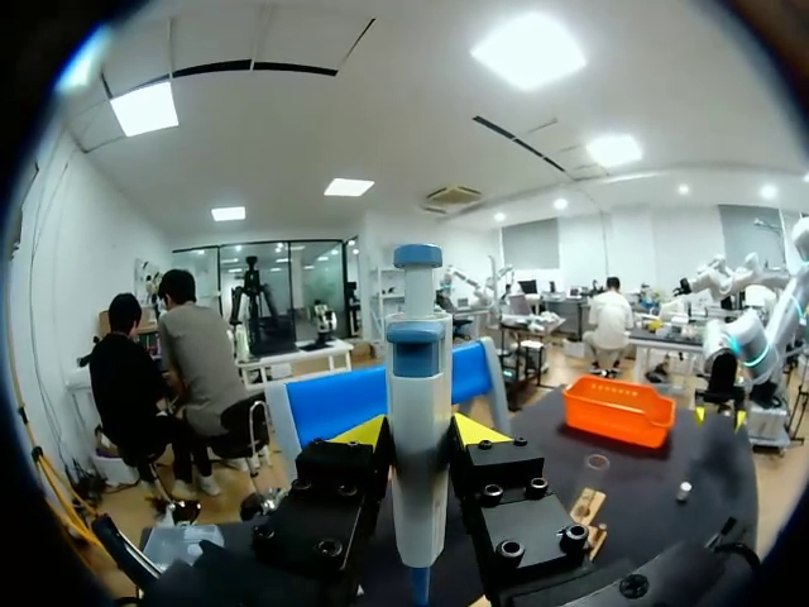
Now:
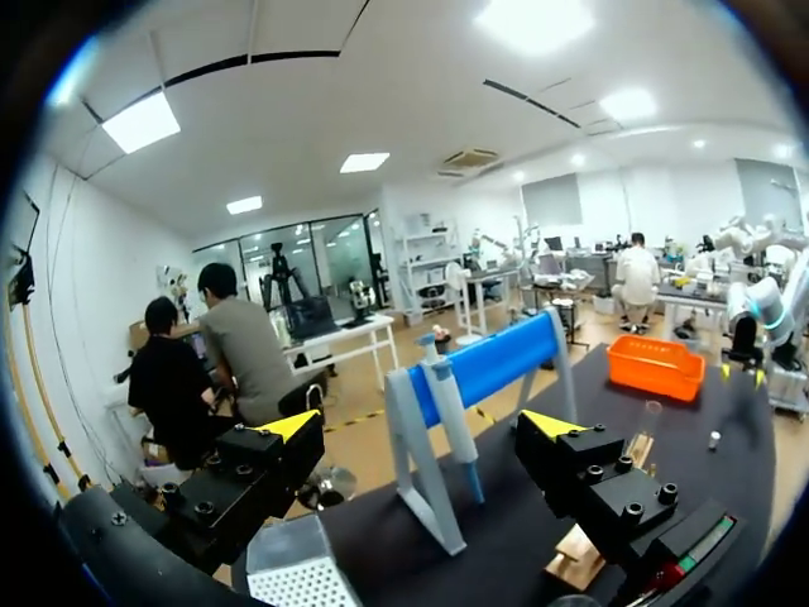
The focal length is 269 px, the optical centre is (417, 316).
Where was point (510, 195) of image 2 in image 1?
[489, 236]
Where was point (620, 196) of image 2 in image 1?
[599, 242]
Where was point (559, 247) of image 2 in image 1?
[533, 290]
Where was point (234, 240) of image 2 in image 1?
[214, 248]
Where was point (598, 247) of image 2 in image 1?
[573, 292]
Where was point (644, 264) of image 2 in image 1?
[617, 308]
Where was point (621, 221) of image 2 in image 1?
[598, 267]
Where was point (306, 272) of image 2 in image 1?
[280, 291]
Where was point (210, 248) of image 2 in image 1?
[190, 251]
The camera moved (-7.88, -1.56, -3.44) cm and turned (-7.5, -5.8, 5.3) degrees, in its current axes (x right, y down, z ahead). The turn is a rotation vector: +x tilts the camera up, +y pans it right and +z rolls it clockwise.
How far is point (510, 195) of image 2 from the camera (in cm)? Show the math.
Same point in image 1: (489, 236)
Lens distortion: too large to triangulate
Depth ≈ 584.3 cm
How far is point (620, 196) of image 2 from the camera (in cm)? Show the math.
Same point in image 1: (599, 242)
Lens distortion: too large to triangulate
Depth ≈ 374.6 cm
